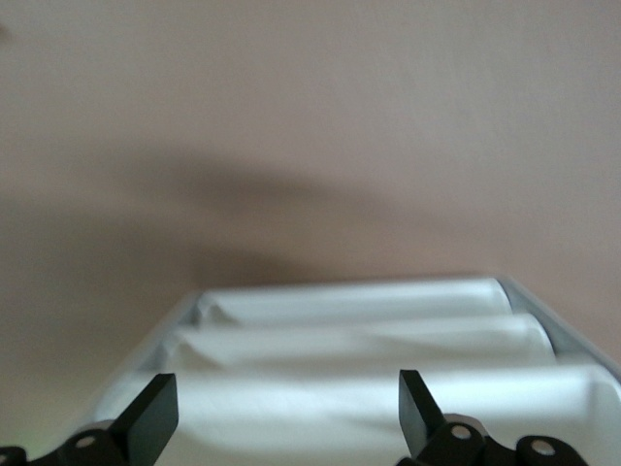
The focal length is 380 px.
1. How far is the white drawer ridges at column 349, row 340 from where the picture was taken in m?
It's about 0.258m away.
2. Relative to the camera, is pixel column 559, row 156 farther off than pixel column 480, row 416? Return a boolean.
true
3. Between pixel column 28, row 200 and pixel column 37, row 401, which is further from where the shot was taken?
It would be pixel column 37, row 401.
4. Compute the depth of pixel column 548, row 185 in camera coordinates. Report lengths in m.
Pixel column 548, row 185 sits about 0.306m away.
